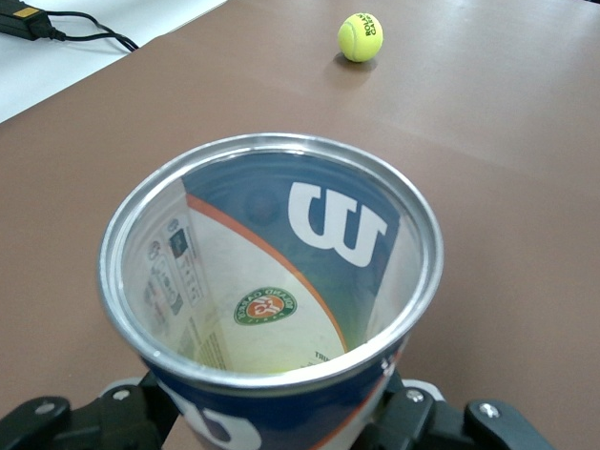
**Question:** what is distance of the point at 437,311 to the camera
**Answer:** Roughly 306 mm.

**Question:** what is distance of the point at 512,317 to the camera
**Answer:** Roughly 308 mm.

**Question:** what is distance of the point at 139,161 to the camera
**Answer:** Roughly 394 mm.

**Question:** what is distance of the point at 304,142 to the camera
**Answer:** Roughly 135 mm.

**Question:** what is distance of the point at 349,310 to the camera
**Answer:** Roughly 157 mm.

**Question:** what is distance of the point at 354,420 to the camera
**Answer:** Roughly 102 mm.

